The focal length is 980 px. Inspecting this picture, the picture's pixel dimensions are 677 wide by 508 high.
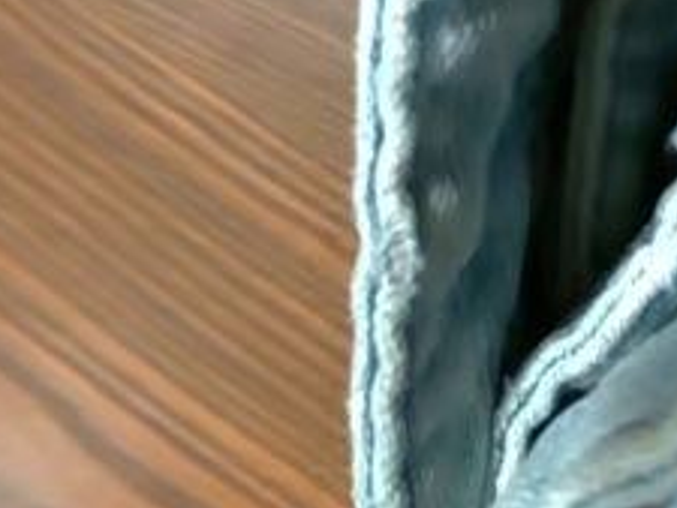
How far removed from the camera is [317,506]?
0.28 meters

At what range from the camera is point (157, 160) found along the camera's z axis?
262 mm

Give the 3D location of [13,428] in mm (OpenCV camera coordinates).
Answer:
(-97, 53, 313)

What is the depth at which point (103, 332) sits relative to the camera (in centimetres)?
28.8

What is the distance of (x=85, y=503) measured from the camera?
0.31m

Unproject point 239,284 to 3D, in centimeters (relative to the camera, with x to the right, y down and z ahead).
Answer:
(-2.5, 0.8, 26.6)

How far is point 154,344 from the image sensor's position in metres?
0.28

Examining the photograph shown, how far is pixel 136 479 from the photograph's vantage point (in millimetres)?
302

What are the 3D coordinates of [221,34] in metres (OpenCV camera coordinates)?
(-0.028, -0.054, 0.243)

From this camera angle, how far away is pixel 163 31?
249 millimetres

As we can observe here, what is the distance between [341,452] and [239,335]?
4.3 cm

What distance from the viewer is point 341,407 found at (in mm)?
268

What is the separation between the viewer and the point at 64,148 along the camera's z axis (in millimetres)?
271
